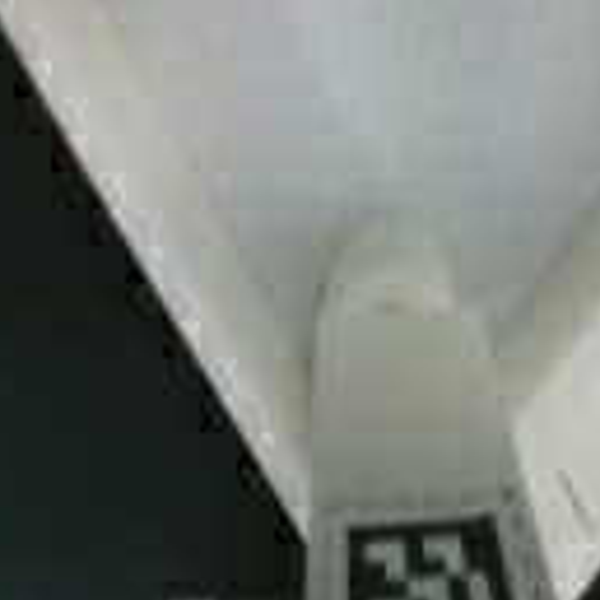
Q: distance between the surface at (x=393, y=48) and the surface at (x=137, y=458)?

about 8.6 cm

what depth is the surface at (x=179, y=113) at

about 17.0 cm

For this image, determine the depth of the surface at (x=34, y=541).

about 19.8 cm

